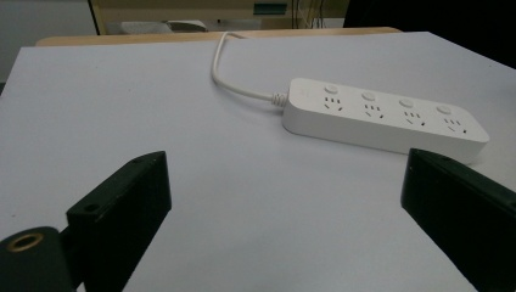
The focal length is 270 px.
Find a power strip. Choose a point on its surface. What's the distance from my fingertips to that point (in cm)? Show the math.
Where the fingertips would meet: at (280, 163), depth ≈ 11.4 cm
Power strip: at (337, 112), depth ≈ 25.8 cm
Ahead = object depth − fingertip depth = 25.8 − 11.4 = 14.4 cm
Right of the fingertips ≈ 6.8 cm
Down from the fingertips ≈ -4.0 cm
Straight-line distance = √(ahead² + right² + down²) = √(14.4² + 6.8² + (-4.0)²) = 16.4 cm
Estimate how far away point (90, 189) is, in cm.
19.7
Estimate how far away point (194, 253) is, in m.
0.169
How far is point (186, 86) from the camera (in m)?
0.322
